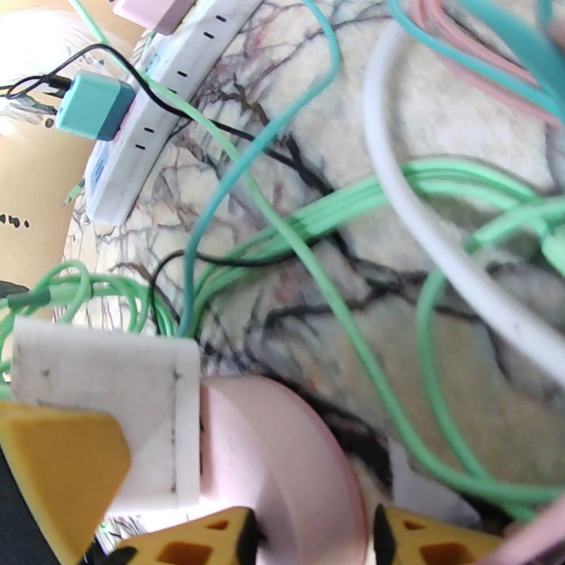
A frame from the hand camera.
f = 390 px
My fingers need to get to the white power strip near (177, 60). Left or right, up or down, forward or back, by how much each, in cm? left: 8.6 centimetres, up: 12.6 centimetres and forward: 17.2 centimetres
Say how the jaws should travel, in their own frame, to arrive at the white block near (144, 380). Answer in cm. left: 4.9 centimetres, up: 2.3 centimetres and forward: 1.7 centimetres
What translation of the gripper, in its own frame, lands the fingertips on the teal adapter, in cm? left: 14.6 centimetres, up: 10.7 centimetres and forward: 17.0 centimetres
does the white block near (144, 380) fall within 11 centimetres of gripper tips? yep
